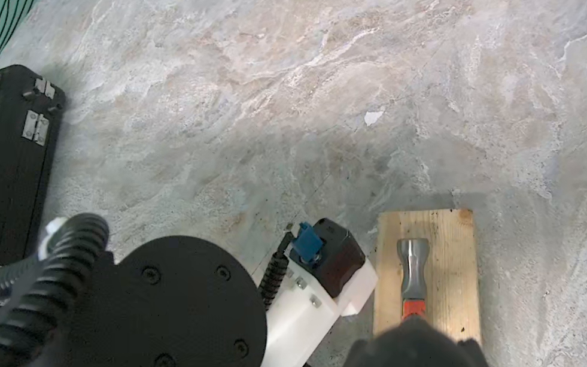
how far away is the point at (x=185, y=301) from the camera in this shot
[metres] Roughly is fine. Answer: 0.16 metres.
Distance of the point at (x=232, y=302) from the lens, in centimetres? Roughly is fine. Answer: 17 centimetres.
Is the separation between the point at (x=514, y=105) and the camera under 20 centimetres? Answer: No.
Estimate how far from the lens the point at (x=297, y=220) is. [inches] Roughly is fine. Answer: 16 inches.
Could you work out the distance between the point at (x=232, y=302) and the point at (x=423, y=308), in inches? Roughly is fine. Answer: 7 inches.
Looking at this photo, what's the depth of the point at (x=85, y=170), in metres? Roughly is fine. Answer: 0.53 metres.
